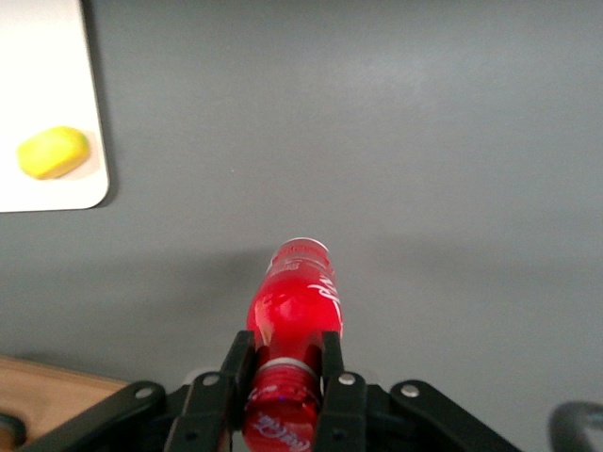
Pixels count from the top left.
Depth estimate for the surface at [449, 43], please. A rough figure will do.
about 425 millimeters

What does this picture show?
It shows a red bottle with white writing between black gripper jaws over a grey surface, with a yellow object on a white board or tray off to the side.

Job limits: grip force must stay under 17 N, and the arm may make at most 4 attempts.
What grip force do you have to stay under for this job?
I have to stay under 17 N.

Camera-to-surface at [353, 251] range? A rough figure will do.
about 474 millimeters

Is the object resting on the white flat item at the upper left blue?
No, it's yellow.

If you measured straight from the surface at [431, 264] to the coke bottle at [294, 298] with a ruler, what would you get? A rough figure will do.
about 364 millimeters

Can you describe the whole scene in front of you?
My black gripper jaws are around a shiny red bottle with white lettering, above a plain grey surface. At the upper left, a yellow object sits on a white, round-cornered board or tray. Part of a light wooden item shows at the lower left.

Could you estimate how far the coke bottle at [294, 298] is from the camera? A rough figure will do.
about 162 millimeters

